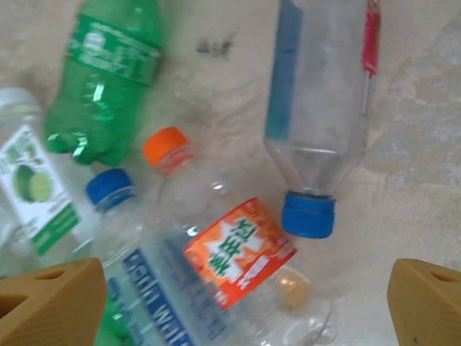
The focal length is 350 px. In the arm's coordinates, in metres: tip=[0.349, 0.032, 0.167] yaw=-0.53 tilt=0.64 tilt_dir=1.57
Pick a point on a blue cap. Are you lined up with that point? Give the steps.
Blue cap: at (306, 213)
Spot straight below the gripper: (316, 224)
Error right in the picture ≈ -0.005 m
Error up in the picture ≈ 0.006 m
Picture right, in the arm's axes = (cos(yaw), sin(yaw)) = (cos(-0.53), sin(-0.53)) = (0.863, -0.506)
Picture up, in the arm's axes = (-sin(yaw), cos(yaw)) = (0.506, 0.863)
Move = error right × picture right + error up × picture up = -0.005 × (0.863, -0.506) + 0.006 × (0.506, 0.863) = (-0.001, 0.008) m
Goal = tip + move = (0.349, 0.032) + (-0.001, 0.008) = (0.348, 0.040) m
Length of the move = √((-0.001)² + 0.008²) = 0.008 m
Lined up (within 0.02 m)? 0.008 < 0.02, so yes
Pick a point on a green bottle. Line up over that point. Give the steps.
Green bottle: at (115, 47)
Spot straight below the gripper: (316, 224)
Error right in the picture ≈ -0.125 m
Error up in the picture ≈ 0.110 m
Picture right, in the arm's axes = (cos(yaw), sin(yaw)) = (cos(-0.53), sin(-0.53)) = (0.863, -0.506)
Picture up, in the arm's axes = (-sin(yaw), cos(yaw)) = (0.506, 0.863)
Move = error right × picture right + error up × picture up = -0.125 × (0.863, -0.506) + 0.110 × (0.506, 0.863) = (-0.052, 0.158) m
Goal = tip + move = (0.349, 0.032) + (-0.052, 0.158) = (0.297, 0.190) m
Length of the move = √((-0.052)² + 0.158²) = 0.166 m
Lined up before the move (within 0.02 m)? 0.166 ≥ 0.02, so no
